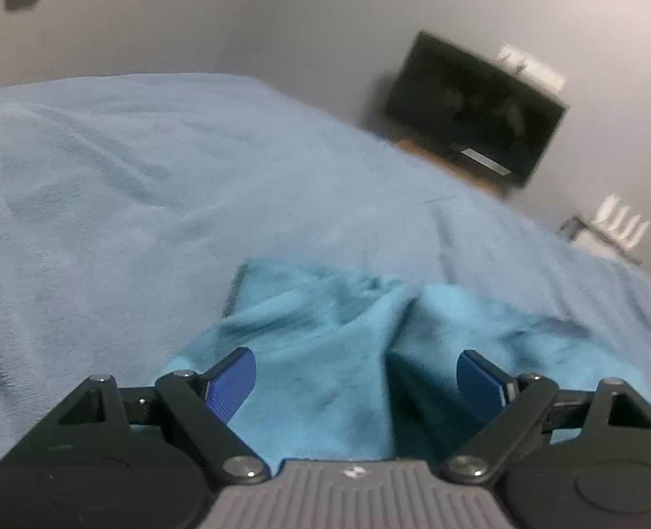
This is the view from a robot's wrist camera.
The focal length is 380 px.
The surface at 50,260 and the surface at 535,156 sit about 175 centimeters from each other.
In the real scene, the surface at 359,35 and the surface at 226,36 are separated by 81 centimeters, point to point.
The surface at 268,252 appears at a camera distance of 38 centimeters.
